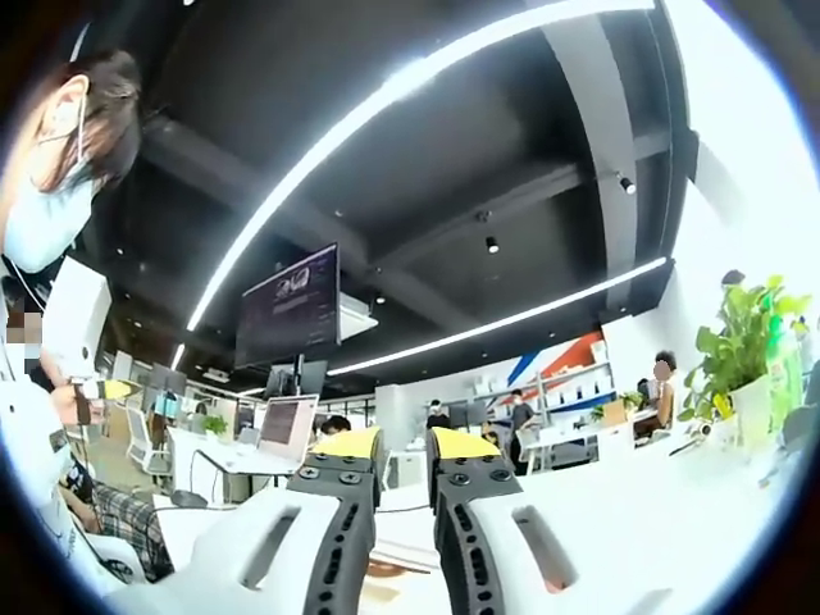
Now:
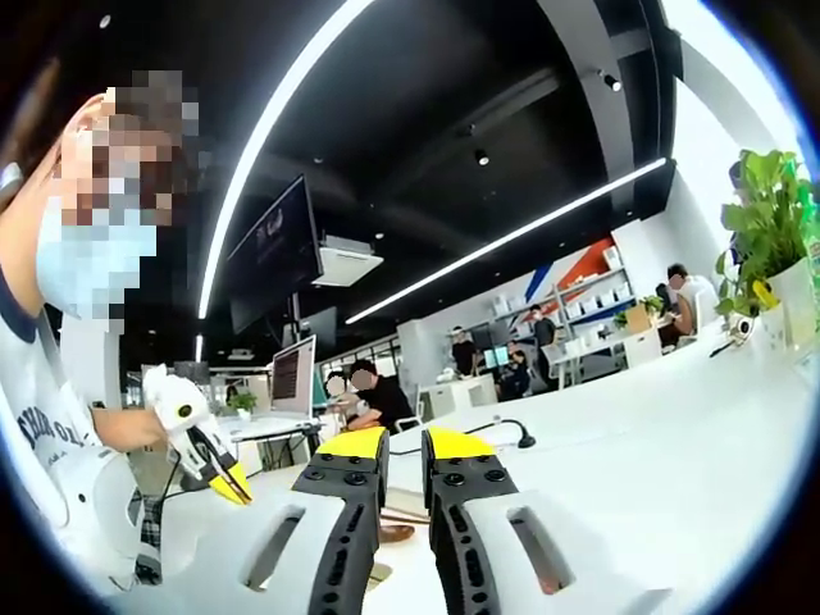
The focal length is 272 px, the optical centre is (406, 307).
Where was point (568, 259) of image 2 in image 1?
[555, 349]
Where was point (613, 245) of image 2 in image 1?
[601, 339]
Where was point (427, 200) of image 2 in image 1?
[432, 275]
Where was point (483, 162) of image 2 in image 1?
[493, 249]
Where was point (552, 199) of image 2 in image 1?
[550, 291]
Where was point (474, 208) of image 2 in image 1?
[475, 290]
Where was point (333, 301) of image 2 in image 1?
[320, 351]
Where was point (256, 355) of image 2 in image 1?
[231, 380]
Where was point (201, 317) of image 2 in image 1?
[189, 329]
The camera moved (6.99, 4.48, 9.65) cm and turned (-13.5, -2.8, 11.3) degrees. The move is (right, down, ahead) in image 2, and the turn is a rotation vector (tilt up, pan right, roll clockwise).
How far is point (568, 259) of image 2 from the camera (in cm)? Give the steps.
Same point in image 1: (555, 349)
Lens distortion: too large to triangulate
Depth by eye ≈ 469.1 cm
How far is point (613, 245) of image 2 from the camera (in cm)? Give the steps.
Same point in image 1: (601, 339)
Lens distortion: too large to triangulate
Depth by eye ≈ 397.9 cm
